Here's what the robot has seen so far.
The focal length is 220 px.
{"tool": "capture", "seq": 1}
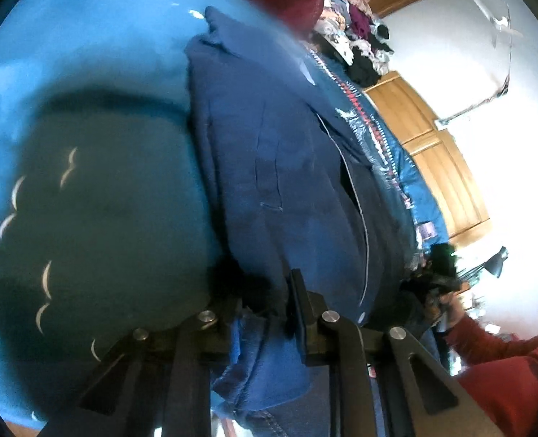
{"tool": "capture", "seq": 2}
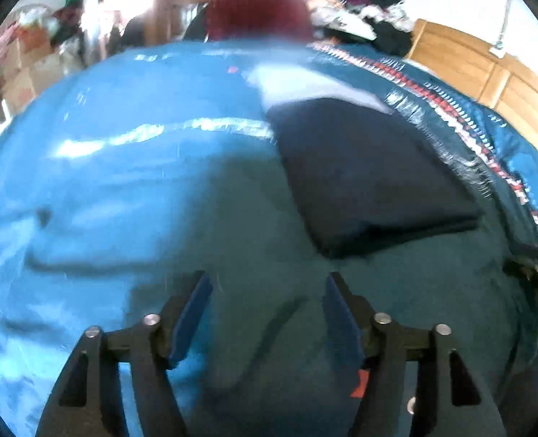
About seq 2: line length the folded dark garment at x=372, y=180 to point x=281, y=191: 8 centimetres.
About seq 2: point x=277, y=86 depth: 32 centimetres.
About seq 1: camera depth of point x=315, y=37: 134 centimetres.
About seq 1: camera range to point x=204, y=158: 11 centimetres.
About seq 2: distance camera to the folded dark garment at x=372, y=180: 18 centimetres.
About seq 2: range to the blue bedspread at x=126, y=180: 18 centimetres.
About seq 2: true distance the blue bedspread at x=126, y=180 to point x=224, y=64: 46 centimetres.
